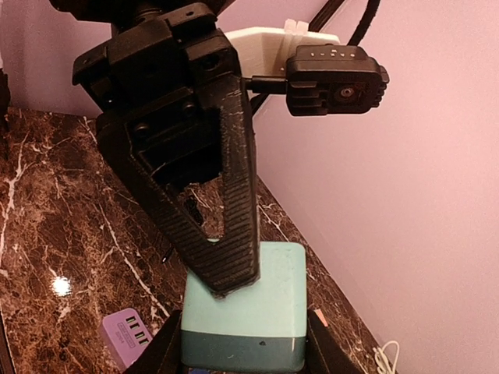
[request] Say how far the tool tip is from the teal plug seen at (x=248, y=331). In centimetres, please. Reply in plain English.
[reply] The teal plug is 2.3cm away.
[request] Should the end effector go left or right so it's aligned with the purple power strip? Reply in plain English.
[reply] I'd say left.
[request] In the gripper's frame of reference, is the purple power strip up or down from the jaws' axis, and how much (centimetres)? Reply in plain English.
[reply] 17.7cm down in the tool frame.
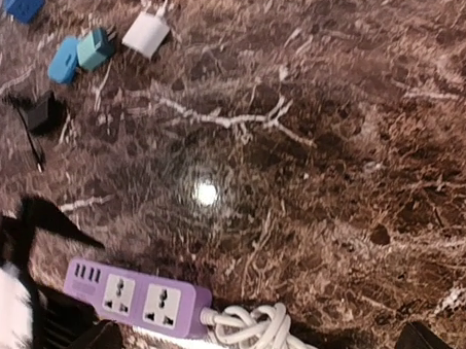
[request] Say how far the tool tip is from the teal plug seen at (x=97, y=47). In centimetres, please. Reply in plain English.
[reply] The teal plug seen at (x=97, y=47) is 40.8cm away.
